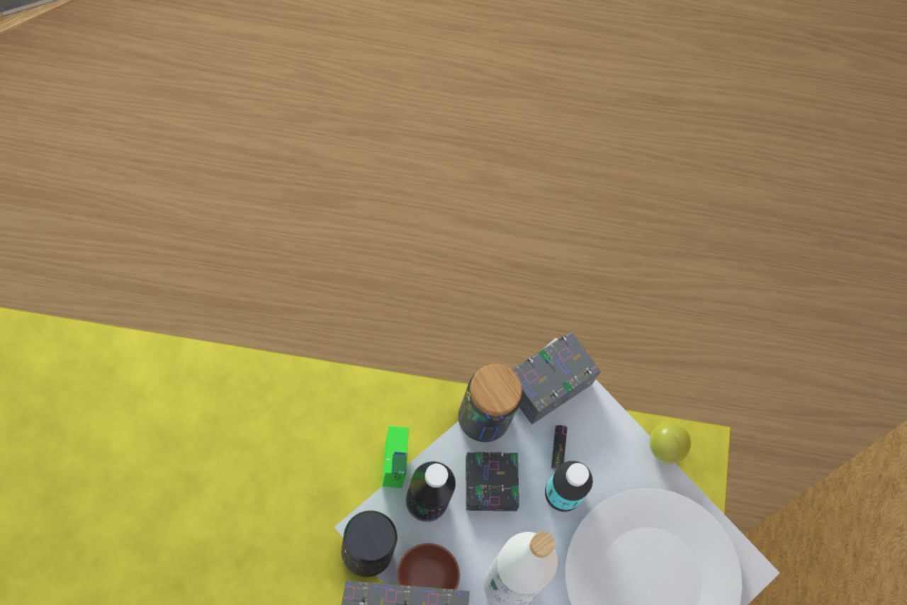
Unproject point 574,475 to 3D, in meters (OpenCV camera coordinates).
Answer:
(0.170, 0.242, 2.003)

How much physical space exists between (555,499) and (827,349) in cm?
139.6

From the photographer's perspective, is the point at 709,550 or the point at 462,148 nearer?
the point at 709,550

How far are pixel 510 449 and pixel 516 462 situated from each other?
0.040 m

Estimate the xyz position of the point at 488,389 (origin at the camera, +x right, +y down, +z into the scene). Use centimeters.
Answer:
(4.9, 12.2, 200.4)

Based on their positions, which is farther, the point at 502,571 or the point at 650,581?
the point at 650,581

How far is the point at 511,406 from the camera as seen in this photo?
1998 millimetres

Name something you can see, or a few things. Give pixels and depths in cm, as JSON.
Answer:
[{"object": "jar", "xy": [489, 403], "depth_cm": 199.7}, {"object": "bottle", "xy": [521, 569], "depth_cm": 184.6}]

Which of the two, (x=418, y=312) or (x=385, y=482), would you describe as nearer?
(x=385, y=482)

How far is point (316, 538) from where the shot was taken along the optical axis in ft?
6.738

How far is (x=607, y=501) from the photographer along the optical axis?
6.879ft

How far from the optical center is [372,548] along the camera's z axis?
6.384ft

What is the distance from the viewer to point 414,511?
6.719ft

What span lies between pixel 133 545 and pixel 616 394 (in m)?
1.408

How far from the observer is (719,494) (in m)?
2.140

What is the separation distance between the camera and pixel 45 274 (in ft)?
10.255

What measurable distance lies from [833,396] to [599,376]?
0.535 metres

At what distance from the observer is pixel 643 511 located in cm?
210.6
